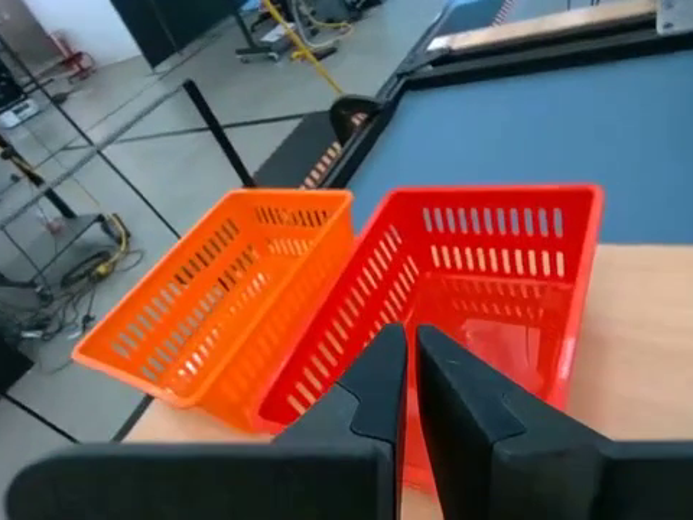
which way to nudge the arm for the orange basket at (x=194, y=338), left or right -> left
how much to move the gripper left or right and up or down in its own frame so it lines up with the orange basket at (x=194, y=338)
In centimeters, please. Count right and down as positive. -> (-12.5, 9.6)
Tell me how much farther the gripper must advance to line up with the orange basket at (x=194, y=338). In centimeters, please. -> 17.6
